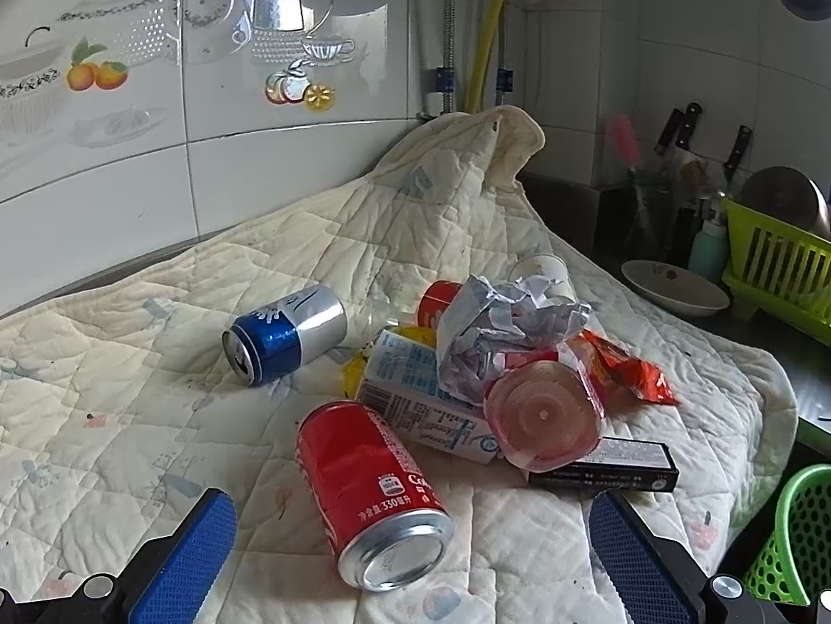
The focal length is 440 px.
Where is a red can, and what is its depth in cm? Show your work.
Pixel: (371, 487)
Endpoints: (320, 511), (421, 474)
Size in the image = √((421 − 320)² + (511 − 474)²) = 108 px
Physical size ≈ 5.7 cm
Distance = focal length × physical size ÷ size in the image = 440 × 5.7 ÷ 108 = 23.2 cm
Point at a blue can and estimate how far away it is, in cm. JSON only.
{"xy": [285, 333], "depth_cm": 37.3}
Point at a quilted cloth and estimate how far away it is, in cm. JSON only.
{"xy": [125, 408], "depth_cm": 35.0}
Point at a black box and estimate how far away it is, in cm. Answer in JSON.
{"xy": [606, 472], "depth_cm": 27.3}
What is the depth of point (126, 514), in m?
0.252
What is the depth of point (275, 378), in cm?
39.5
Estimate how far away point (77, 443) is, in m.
0.305
